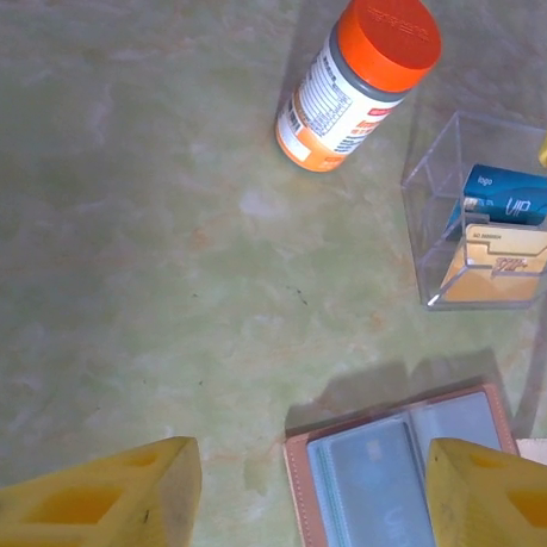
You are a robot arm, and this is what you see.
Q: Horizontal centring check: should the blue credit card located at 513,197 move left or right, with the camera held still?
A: Left.
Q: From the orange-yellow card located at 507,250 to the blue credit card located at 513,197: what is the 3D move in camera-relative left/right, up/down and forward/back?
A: Right 4 millimeters, up 37 millimeters, back 0 millimeters.
